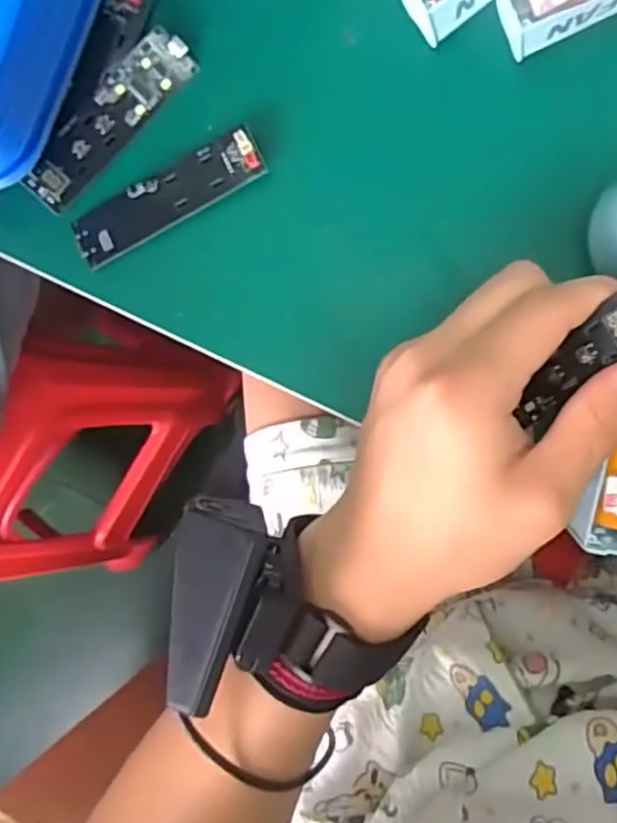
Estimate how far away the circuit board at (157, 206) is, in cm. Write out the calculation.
Opposite edges: (77, 247), (257, 147)
Physical size ~ 9.0 cm
Size in the image = sqrt((257 - 77)**2 + (247 - 147)**2) = 206 px
Focal length ~ 660 px
Distance from the camera = focal length * physical size / size in the image = 660 * 9.0 / 206 = 28.8 cm
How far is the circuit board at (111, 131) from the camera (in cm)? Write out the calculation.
Opposite edges: (182, 41), (33, 194)
Physical size ~ 9.4 cm
Size in the image = sqrt((182 - 33)**2 + (194 - 41)**2) = 214 px
Distance from the camera = focal length * physical size / size in the image = 660 * 9.4 / 214 = 29.0 cm
